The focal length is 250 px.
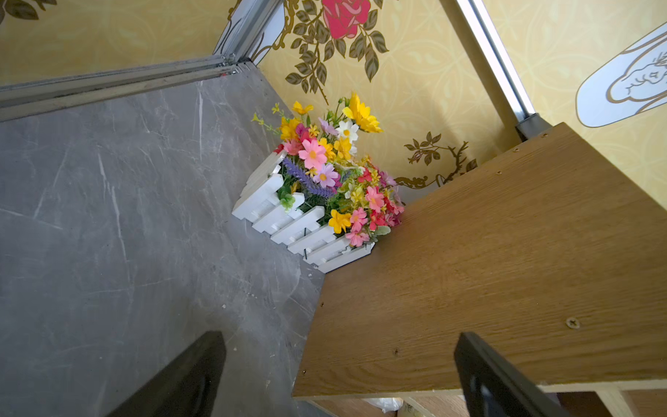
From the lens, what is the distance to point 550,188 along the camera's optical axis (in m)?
0.26

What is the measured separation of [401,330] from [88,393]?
0.957ft

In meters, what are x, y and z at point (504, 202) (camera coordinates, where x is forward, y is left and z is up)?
(0.285, -0.199, 0.007)

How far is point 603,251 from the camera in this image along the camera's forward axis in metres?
0.19

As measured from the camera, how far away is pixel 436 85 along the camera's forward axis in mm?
511

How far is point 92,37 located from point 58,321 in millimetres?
321

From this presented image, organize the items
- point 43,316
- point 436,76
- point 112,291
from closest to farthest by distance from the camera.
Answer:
1. point 43,316
2. point 112,291
3. point 436,76

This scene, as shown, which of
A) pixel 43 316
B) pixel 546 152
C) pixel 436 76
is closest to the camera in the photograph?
pixel 43 316

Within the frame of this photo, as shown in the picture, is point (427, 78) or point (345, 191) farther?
point (427, 78)

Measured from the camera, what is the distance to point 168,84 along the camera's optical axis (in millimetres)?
396

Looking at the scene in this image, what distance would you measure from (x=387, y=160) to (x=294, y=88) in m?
0.29

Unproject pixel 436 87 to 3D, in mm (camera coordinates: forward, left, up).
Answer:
(513, -216, 238)

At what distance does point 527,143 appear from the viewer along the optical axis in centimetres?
31.7

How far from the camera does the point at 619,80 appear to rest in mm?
422

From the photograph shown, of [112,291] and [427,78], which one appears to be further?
[427,78]

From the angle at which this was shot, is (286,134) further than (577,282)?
Yes

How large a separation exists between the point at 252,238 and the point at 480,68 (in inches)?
20.32

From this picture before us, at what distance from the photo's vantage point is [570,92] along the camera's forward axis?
1.477 feet

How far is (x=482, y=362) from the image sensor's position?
7.9cm

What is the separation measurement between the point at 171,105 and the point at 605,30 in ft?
2.33

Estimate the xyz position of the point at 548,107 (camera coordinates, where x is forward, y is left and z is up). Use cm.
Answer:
(47.3, -41.8, 18.4)

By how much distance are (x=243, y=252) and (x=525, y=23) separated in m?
0.59

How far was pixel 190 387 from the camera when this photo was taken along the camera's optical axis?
0.08 m
